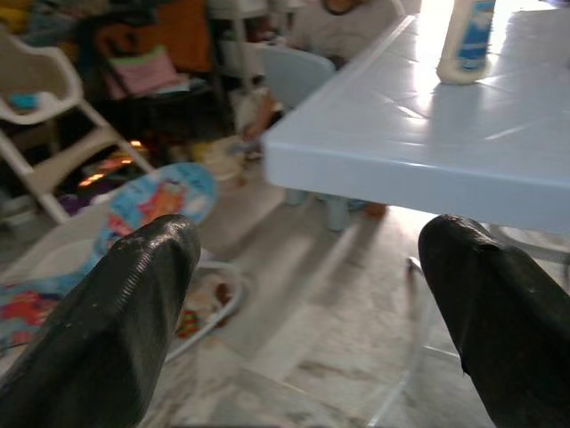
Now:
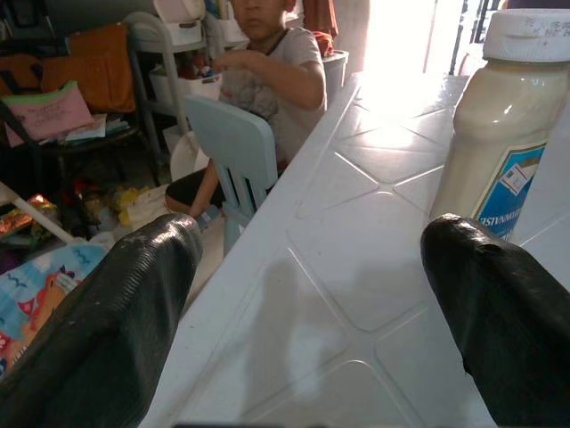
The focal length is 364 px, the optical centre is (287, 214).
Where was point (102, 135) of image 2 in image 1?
[187, 89]
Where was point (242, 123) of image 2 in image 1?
[310, 64]
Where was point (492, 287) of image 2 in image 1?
on the gripper
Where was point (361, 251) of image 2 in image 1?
[401, 80]
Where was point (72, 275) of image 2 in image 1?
[177, 183]
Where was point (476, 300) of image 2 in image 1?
on the gripper
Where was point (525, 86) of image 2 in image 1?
out of view
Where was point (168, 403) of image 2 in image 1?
[309, 114]
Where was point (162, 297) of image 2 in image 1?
on the gripper
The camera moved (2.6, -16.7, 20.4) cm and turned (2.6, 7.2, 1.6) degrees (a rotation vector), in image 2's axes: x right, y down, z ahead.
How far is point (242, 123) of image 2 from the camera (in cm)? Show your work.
Match in image 1: (310, 64)
Lens distortion: small
Without the rotation = (310, 64) rotated by (-2.6, -7.2, -1.6) degrees = (260, 83)
Shift in y = 83 - 123 = -40 px
Pixels from centre = 83 - 214 = -131 px
Depth = (focal length * move down - pixels from centre * move ahead) / shift = (364 * (-16.7) - (-131) * 20.4) / (-40) = (-6078.8 - (-2672.4)) / (-40) = -3406.4 / (-40) = 85.2 cm
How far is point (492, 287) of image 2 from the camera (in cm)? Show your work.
Match in image 1: it moves with the camera, so can't triangulate
Estimated depth ~ 7.0 cm
